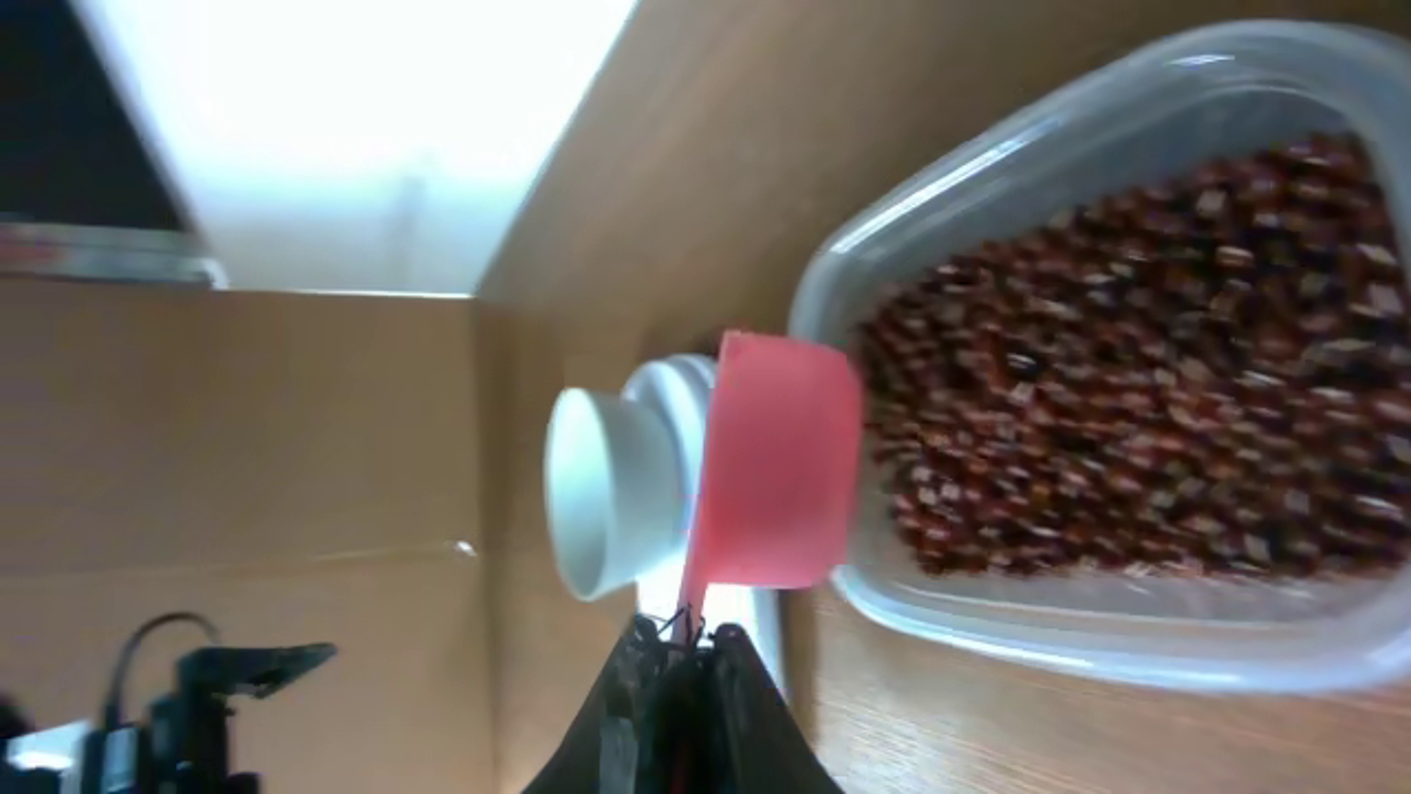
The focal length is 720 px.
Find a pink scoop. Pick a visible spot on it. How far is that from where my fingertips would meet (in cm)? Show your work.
Where the fingertips would meet: at (697, 659), depth ≈ 9.5 cm
Pink scoop: at (777, 499), depth ≈ 11.3 cm
Forward = object depth - fingertip depth = 11.3 - 9.5 = 1.8 cm
Right of the fingertips ≈ 1.2 cm
Down from the fingertips ≈ -1.9 cm
Distance = sqrt(forward^2 + right^2 + down^2) = sqrt(1.8^2 + 1.2^2 + (-1.9)^2) = 2.9 cm
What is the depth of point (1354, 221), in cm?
13.2
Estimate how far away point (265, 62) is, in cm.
58.9
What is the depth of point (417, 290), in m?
1.151
